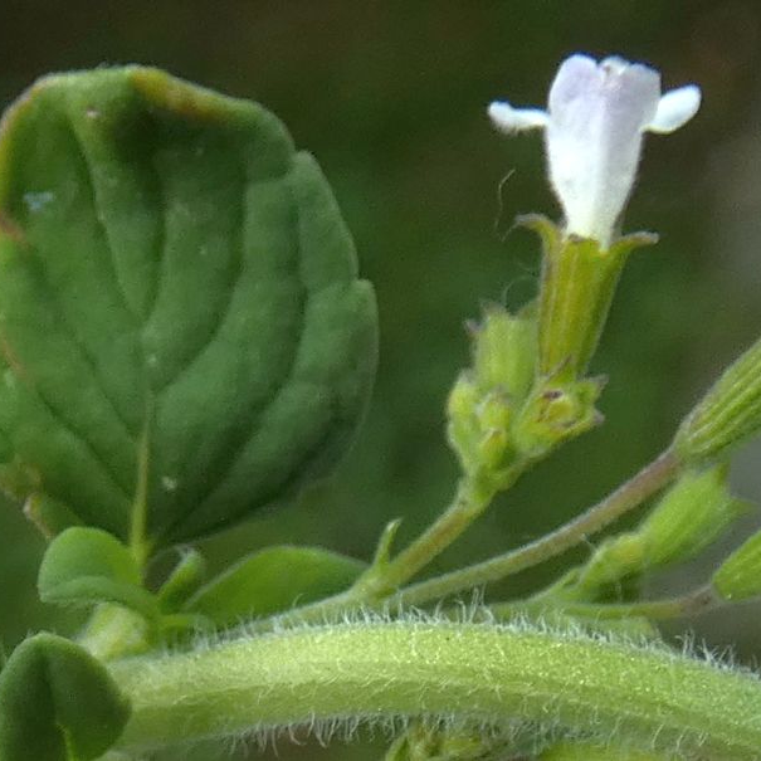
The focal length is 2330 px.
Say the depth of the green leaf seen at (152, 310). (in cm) 8.0 centimetres
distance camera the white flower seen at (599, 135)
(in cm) 7.8 centimetres
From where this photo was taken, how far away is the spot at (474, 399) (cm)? 7.6 centimetres
